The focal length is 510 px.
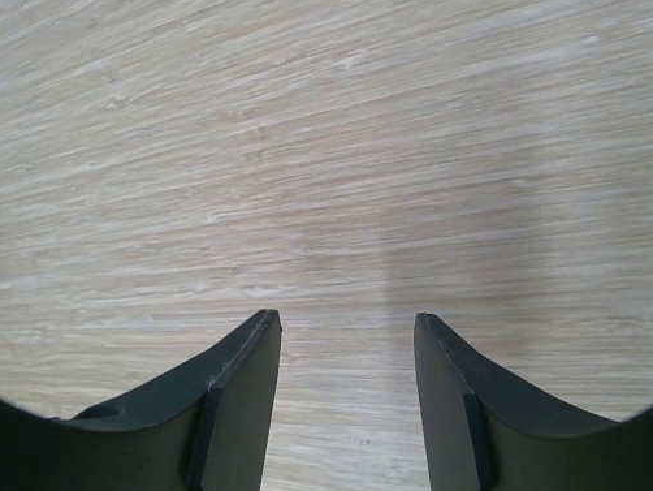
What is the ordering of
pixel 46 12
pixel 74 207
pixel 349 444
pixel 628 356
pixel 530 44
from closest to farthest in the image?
pixel 628 356 < pixel 530 44 < pixel 349 444 < pixel 74 207 < pixel 46 12

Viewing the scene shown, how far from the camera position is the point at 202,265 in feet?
0.899

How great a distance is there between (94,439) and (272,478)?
21.6cm

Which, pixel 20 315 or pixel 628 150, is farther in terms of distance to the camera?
pixel 20 315

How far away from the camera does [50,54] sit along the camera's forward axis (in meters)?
0.353

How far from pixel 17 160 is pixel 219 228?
0.191 meters

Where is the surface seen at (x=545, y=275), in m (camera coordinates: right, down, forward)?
(0.083, 0.011, 0.188)

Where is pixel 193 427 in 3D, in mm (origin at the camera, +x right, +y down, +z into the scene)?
(-19, 27, 74)

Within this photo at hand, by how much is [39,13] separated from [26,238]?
0.154 m

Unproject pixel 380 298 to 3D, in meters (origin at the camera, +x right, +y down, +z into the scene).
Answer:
(0.024, 0.023, 0.221)

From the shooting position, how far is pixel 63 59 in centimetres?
34.6

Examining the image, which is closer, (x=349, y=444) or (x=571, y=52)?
(x=571, y=52)

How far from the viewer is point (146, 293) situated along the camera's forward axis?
294 mm

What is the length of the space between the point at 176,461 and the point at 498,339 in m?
0.155

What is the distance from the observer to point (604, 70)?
18.3cm

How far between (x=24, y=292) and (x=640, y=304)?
363mm

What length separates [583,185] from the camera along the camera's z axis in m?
0.183

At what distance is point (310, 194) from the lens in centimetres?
24.3

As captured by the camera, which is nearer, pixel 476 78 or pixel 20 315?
pixel 476 78

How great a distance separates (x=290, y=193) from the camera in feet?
0.816

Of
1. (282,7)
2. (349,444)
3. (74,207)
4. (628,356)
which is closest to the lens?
(628,356)

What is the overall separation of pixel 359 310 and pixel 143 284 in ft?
0.452

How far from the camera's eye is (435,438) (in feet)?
0.372
